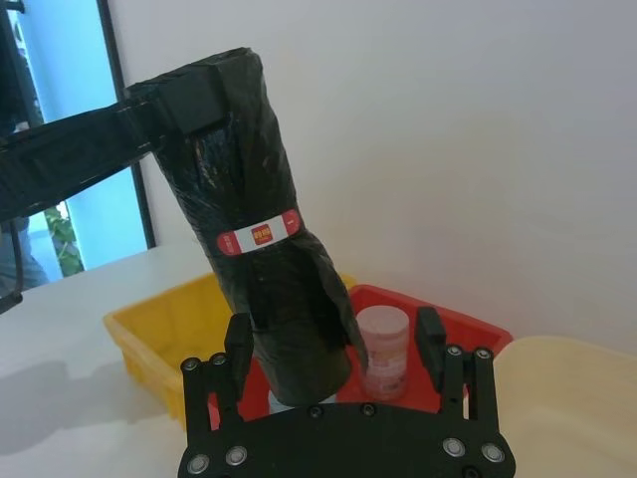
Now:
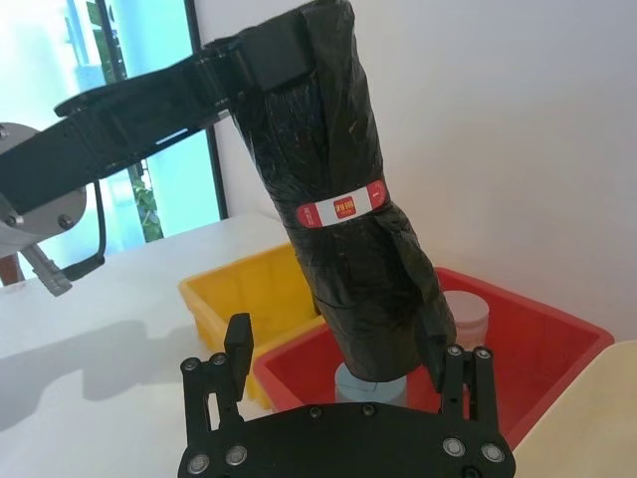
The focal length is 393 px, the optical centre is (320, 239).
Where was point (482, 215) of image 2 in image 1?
[399, 234]
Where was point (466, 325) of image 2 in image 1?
[389, 336]
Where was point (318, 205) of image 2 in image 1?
[236, 233]
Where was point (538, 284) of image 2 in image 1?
[452, 294]
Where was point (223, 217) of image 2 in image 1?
[150, 246]
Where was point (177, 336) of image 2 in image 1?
[104, 373]
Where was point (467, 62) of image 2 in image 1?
[377, 97]
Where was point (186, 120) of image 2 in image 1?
[110, 162]
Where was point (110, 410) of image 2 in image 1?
[27, 463]
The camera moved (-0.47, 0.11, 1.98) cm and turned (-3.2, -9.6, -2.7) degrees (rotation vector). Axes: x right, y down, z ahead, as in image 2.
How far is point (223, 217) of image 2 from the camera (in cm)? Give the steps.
In image 1: (150, 246)
Lens distortion: small
Without the rotation = (150, 246) rotated by (3.2, 9.6, 2.7) degrees = (224, 218)
Disparity in x = 224 - 223 = 1 px, too small to triangulate
Estimated depth ≈ 100.1 cm
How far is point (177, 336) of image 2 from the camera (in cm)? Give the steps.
In image 1: (104, 373)
Lens distortion: small
Without the rotation = (104, 373) rotated by (3.2, 9.6, 2.7) degrees = (181, 332)
Disparity in x = 181 - 177 = 4 px, too small to triangulate
Estimated depth ≈ 46.7 cm
